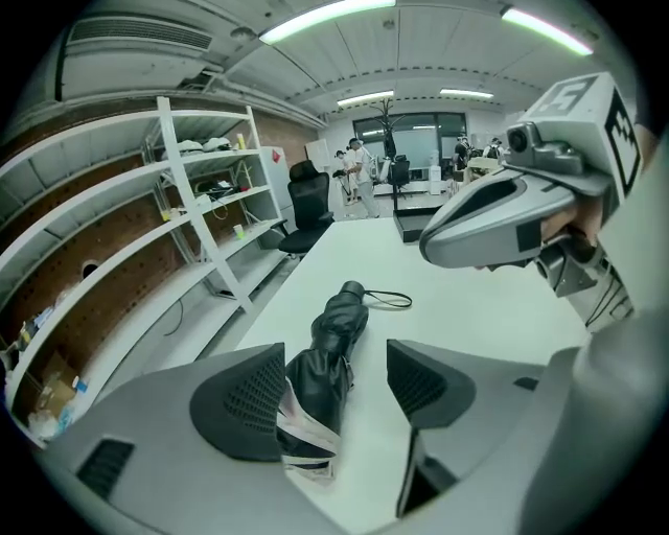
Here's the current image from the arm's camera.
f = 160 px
distance camera the spot at (227,191)
[m] A rough figure will do. Leave out the unit.
1.2
hey which is further back, the spot at (445,194) or the folded umbrella located at (335,334)
spot at (445,194)
In terms of depth, which comes first from the camera: the spot at (283,137) or the spot at (401,155)?
spot at (283,137)
